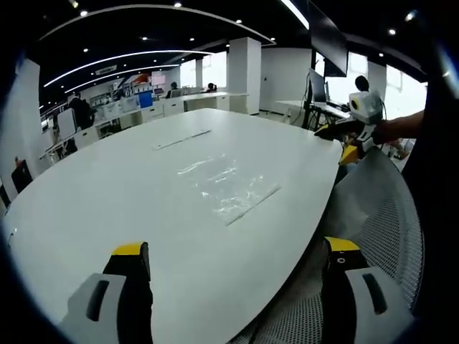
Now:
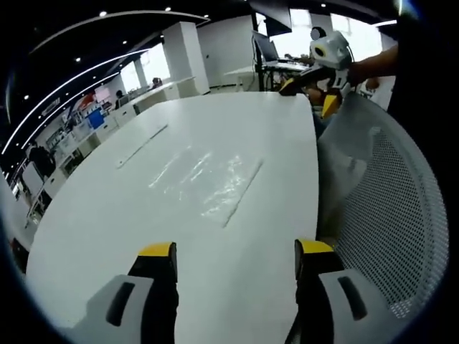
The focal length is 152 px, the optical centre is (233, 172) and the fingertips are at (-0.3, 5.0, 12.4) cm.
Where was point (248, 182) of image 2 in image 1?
[261, 199]
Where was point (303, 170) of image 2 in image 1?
[311, 205]
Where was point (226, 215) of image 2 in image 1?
[233, 217]
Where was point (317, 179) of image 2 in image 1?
[321, 216]
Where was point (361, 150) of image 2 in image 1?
[368, 203]
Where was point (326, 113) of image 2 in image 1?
[344, 160]
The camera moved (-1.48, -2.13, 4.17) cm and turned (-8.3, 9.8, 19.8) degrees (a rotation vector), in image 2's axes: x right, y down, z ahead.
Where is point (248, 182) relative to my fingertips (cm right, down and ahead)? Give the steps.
Match in image 1: (261, 199)
Lens distortion: too large to triangulate
Depth ≈ 29.0 cm
Right of the camera = (x − centre x) × depth ÷ focal length = (248 − 233) × 29.0 ÷ 152 = 2.9 cm
Down from the camera = (y − centre y) × depth ÷ focal length = (182 − 172) × 29.0 ÷ 152 = 1.9 cm
Offset = (right, down, depth) − fingertips = (2.9, 1.9, 29.0) − (-0.3, 5.0, 12.4) = (3.2, -3.1, 16.6) cm
Between the fingers? no
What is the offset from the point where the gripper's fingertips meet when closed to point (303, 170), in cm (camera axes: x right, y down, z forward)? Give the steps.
Match in image 1: (311, 205)
Lens distortion: too large to triangulate
Depth ≈ 28.9 cm
Right of the camera ≈ 14.3 cm
Down from the camera ≈ -0.5 cm
Offset = (right, down, depth) − fingertips = (14.3, -0.5, 28.9) − (-0.3, 5.0, 12.4) = (14.6, -5.5, 16.5) cm
Between the fingers? no
